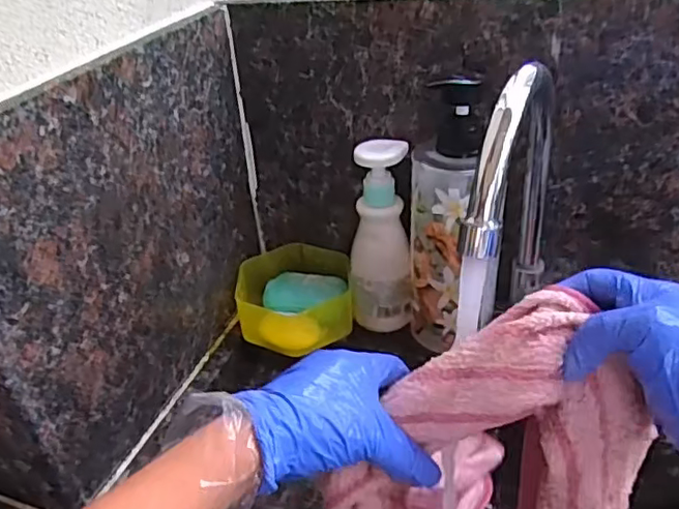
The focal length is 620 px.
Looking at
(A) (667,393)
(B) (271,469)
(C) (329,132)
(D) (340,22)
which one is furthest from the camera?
(C) (329,132)

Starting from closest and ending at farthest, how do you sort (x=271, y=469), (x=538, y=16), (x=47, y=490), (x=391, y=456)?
(x=271, y=469) < (x=391, y=456) < (x=47, y=490) < (x=538, y=16)

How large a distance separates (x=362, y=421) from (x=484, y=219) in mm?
132

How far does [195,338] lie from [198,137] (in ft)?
0.609

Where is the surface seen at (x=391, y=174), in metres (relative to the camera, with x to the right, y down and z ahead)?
(0.046, -0.071, 0.554)

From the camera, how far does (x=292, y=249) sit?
666mm

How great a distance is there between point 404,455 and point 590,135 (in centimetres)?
30.5

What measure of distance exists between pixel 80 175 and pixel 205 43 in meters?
0.185

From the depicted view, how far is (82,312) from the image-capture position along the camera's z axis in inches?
16.79

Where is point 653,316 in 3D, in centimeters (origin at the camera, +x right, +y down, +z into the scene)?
(14.1, 2.8, 29.0)

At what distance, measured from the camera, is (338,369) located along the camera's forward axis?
37.3 cm

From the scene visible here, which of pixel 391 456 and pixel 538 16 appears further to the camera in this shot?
pixel 538 16

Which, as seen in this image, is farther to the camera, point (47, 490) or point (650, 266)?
point (650, 266)

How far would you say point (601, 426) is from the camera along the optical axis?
33.9 centimetres

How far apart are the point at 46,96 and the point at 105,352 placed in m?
0.190

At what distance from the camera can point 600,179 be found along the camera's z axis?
527 millimetres

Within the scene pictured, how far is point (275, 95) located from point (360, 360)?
300 millimetres

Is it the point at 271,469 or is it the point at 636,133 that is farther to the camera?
the point at 636,133

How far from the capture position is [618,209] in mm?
538

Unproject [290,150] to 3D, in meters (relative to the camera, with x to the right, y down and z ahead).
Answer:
(-0.048, -0.102, 0.607)

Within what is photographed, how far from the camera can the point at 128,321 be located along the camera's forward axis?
0.478 metres

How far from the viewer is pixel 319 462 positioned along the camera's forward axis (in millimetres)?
338

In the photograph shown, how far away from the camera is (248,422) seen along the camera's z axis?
1.044 ft
